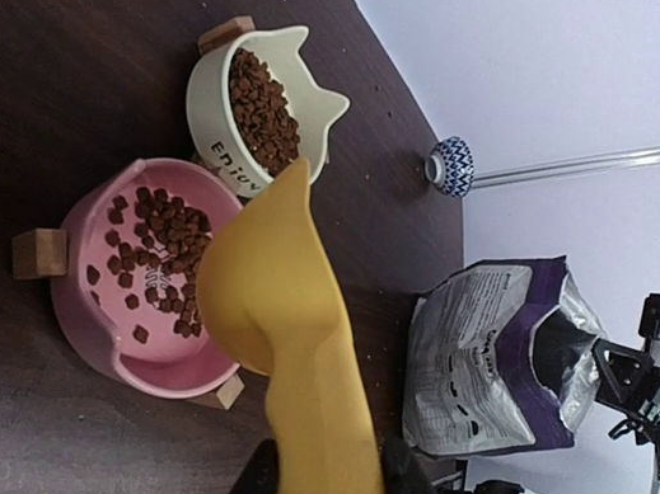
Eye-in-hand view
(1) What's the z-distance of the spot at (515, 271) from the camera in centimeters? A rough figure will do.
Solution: 44cm
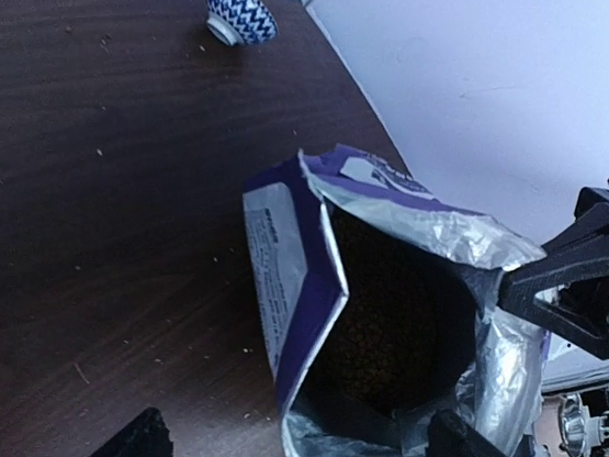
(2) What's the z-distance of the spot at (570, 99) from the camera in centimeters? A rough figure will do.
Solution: 49cm
